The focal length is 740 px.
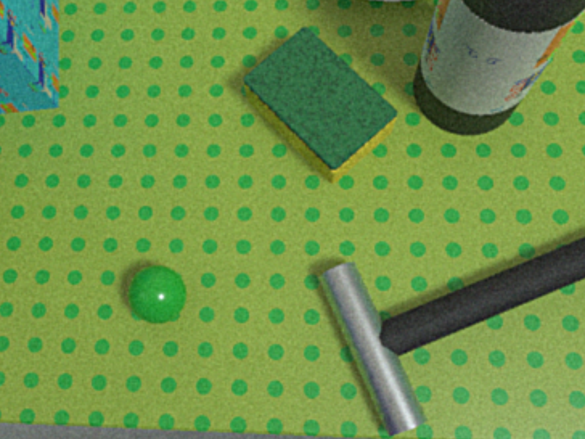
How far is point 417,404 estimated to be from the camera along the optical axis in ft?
1.57

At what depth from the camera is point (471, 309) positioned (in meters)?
0.49

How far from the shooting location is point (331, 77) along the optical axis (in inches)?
20.43

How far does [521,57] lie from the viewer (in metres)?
0.43

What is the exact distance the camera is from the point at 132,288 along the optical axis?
0.49 metres

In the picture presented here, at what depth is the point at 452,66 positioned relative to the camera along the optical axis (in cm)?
46.4

